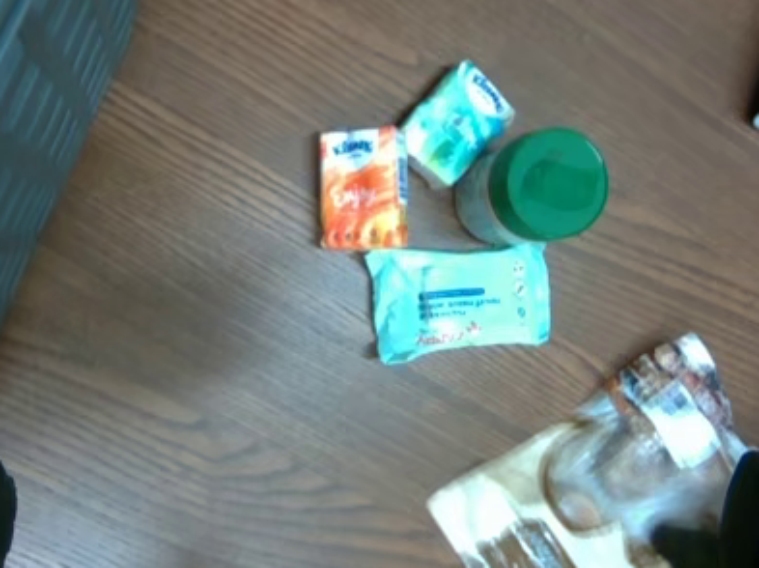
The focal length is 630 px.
how far do I still have to push forward to be even with the packet at pixel (458,298)
a. 13.9 centimeters
b. 30.4 centimeters

b

Quick one: is the green-lidded container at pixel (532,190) leftward of the tool tip?
a. Yes
b. No

b

What depth does the camera see the orange pouch at?
a. 19.3 centimeters
b. 40.3 centimeters

b

How much does the wrist need to advance for the fingertips to be even with the green-lidded container?
a. 25.5 centimeters
b. 8.3 centimeters
c. 14.5 centimeters

a

how much left or right till im lined up with the orange pouch
(in centimeters)

0.7 centimeters to the right

quick check: the packet at pixel (458,298) left or right of the tool tip
a. left
b. right

b

